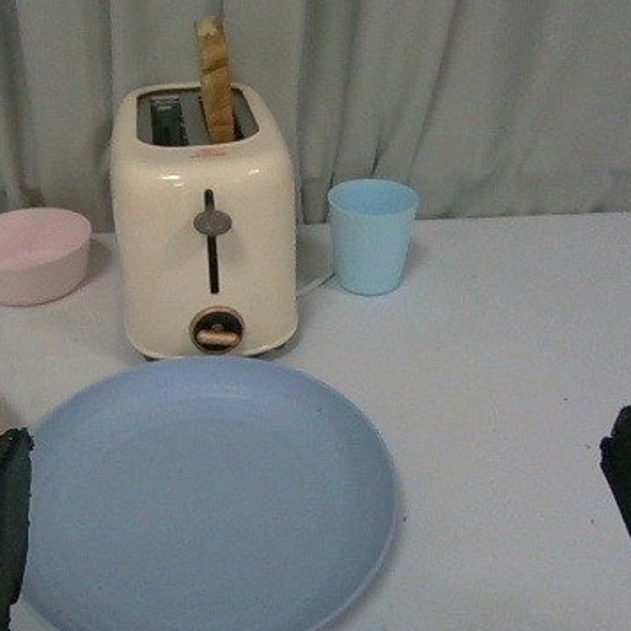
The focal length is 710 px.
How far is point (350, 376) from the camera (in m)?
0.525
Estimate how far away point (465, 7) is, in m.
0.602
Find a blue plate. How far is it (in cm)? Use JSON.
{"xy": [215, 495], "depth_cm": 42.1}
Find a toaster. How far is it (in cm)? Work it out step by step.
Position in the image: (202, 208)
Opposite edges: (116, 221), (295, 218)
Apparent size = √((295 − 116)² + (221 − 218)²) = 179 px
Actual size ≈ 12.4 cm
Distance from the camera = focal length × actual size ÷ apparent size = 710 × 12.4 ÷ 179 = 49.2 cm
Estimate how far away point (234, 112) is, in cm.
55.0
